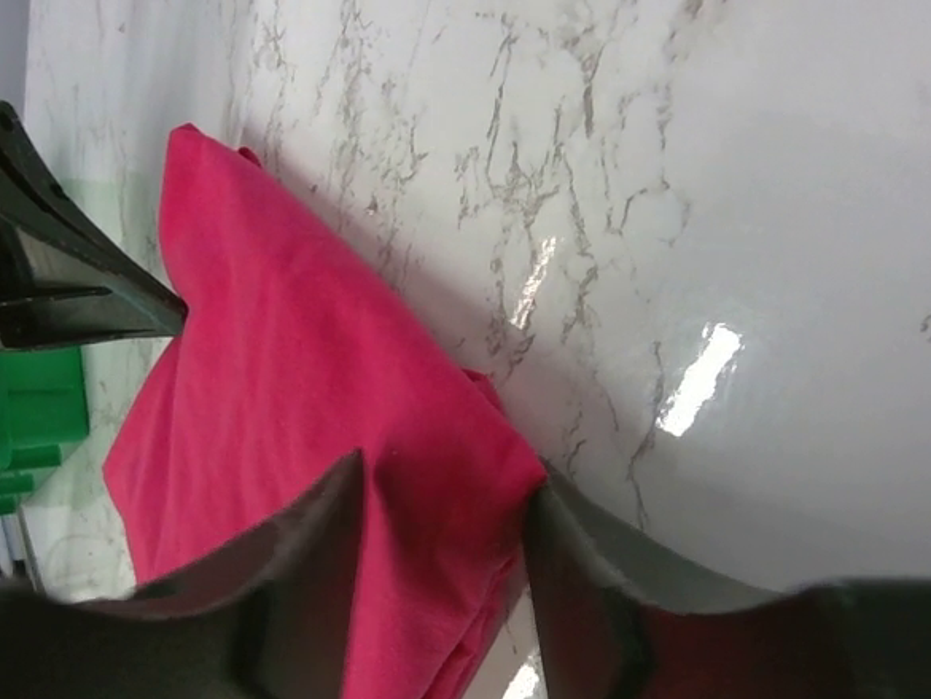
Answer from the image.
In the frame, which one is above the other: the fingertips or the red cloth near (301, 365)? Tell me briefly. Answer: In the frame, the red cloth near (301, 365) is above the fingertips.
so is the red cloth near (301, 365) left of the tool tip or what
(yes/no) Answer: yes
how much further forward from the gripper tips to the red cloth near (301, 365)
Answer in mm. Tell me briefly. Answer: The red cloth near (301, 365): 43 mm.
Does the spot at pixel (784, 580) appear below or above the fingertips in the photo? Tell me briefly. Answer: In the photo, the spot at pixel (784, 580) is below the fingertips.
